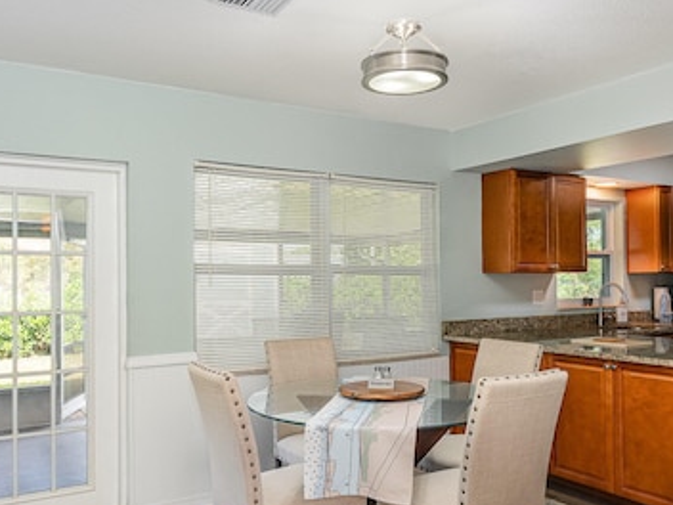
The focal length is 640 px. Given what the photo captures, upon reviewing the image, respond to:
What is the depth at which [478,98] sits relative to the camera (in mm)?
3947

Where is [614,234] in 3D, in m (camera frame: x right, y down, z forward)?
(2.60, -0.17, 5.97)

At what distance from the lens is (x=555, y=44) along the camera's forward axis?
119 inches

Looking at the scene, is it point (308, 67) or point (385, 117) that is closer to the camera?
point (308, 67)

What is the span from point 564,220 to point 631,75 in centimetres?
170

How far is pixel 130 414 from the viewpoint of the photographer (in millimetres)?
3570

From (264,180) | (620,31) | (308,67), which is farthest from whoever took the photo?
(264,180)

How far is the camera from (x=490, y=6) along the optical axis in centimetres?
261

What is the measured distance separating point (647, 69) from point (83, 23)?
2791 millimetres

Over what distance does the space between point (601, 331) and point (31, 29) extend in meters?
4.42

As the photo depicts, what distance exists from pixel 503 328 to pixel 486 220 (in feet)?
2.80

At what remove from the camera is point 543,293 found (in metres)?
5.38

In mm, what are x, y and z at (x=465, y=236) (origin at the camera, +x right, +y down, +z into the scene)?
(995, -123, 4920)

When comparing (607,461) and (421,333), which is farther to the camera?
(421,333)

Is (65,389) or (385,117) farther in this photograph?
(385,117)

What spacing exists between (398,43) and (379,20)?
23 centimetres

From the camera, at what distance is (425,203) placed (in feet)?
15.6

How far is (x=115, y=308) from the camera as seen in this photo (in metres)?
3.61

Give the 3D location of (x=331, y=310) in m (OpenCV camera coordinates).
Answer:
(-0.03, 0.39, 4.28)

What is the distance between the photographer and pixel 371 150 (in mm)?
4477

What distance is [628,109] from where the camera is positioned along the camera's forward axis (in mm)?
3495

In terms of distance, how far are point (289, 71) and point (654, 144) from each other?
2.25 meters

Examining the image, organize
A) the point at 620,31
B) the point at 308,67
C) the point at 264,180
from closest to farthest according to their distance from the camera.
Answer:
the point at 620,31, the point at 308,67, the point at 264,180
